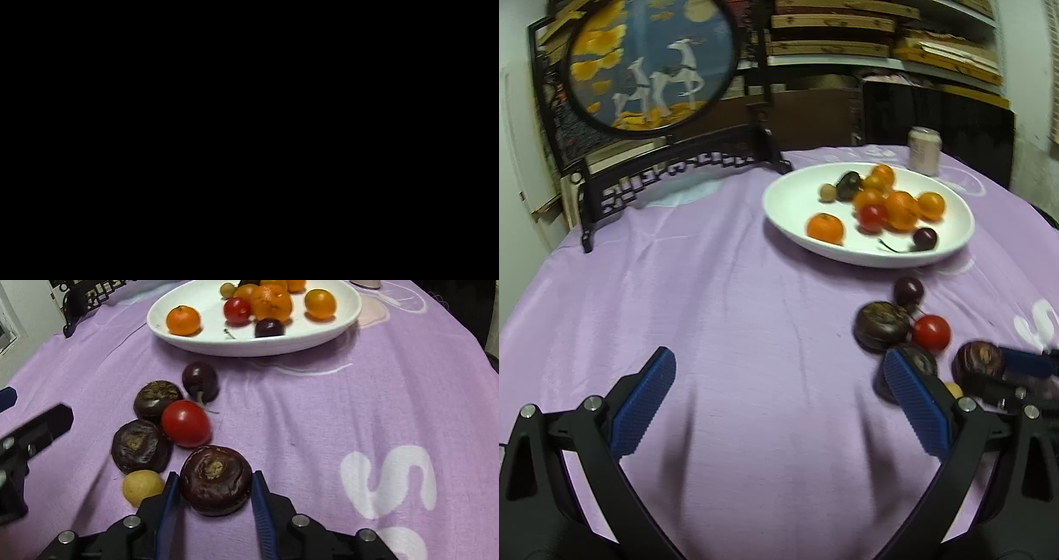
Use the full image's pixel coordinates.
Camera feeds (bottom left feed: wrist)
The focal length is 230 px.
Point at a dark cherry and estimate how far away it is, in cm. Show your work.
Pixel: (200, 380)
Edges: (186, 392), (216, 372)
Apparent size = sqrt((216 - 186)^2 + (392 - 372)^2) = 36 px
Real size ≈ 2.7 cm
Distance = focal length * real size / apparent size = 230 * 2.7 / 36 = 17.2 cm
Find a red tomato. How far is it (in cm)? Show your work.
Pixel: (186, 422)
Edges: (164, 432), (207, 415)
Apparent size = sqrt((207 - 164)^2 + (432 - 415)^2) = 46 px
Real size ≈ 3.0 cm
Distance = focal length * real size / apparent size = 230 * 3.0 / 46 = 15.0 cm
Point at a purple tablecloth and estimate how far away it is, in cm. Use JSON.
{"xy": [314, 415], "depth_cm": 15.0}
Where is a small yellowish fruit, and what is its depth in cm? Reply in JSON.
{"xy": [141, 486], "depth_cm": 11.9}
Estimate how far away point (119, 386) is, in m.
0.218
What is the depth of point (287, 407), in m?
0.159
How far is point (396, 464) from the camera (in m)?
0.108
